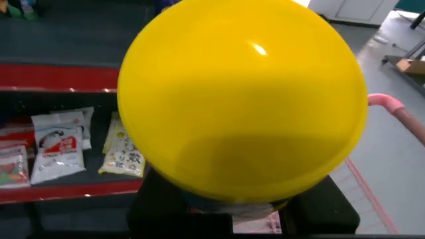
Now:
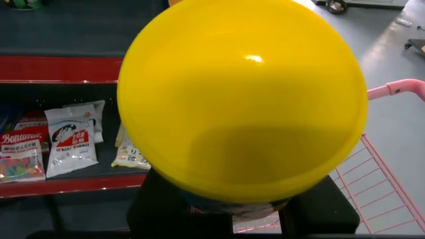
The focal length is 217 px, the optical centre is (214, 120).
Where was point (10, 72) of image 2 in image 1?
[5, 79]
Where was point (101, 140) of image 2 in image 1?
[89, 147]
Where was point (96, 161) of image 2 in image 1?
[84, 168]
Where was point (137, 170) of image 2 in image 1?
[124, 177]
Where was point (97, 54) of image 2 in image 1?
[90, 64]
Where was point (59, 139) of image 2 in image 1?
[45, 145]
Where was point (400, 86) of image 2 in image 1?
[371, 100]
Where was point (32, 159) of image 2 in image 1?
[17, 165]
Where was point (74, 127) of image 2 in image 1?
[61, 133]
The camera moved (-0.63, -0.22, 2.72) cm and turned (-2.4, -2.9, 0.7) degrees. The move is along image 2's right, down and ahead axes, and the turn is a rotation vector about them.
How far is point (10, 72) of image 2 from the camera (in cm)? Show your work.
Match in image 1: (5, 79)
Lens distortion: too large to triangulate
Depth ≈ 31.1 cm
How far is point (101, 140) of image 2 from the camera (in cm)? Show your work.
Match in image 1: (89, 147)
Lens distortion: small
Without the rotation = (89, 147) rotated by (2.4, 2.9, -0.7) degrees = (104, 139)
Shift in x = 104 − 101 = 3 px, too small to triangulate
Depth ≈ 68.0 cm
